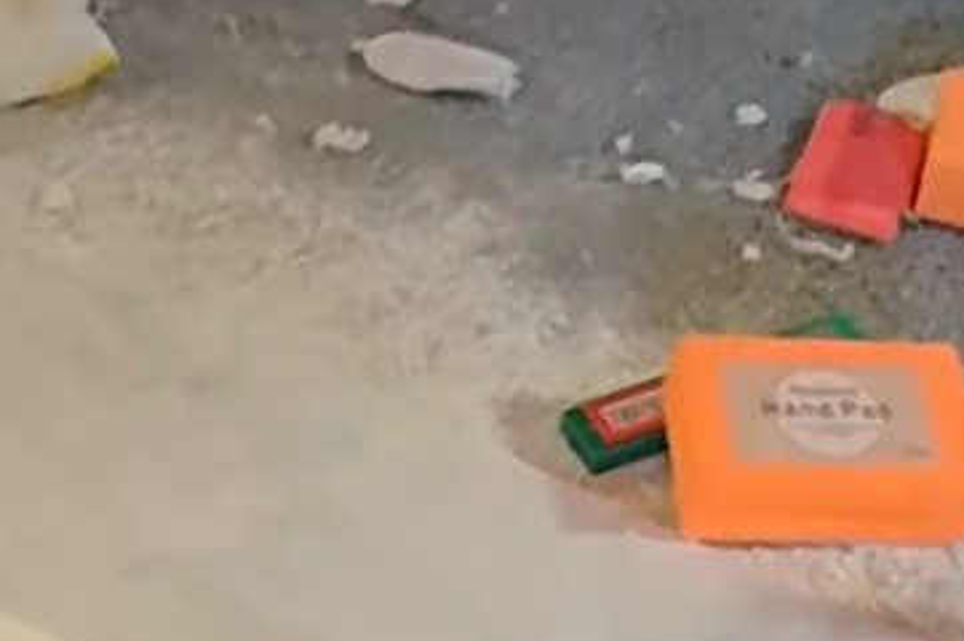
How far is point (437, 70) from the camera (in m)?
0.617
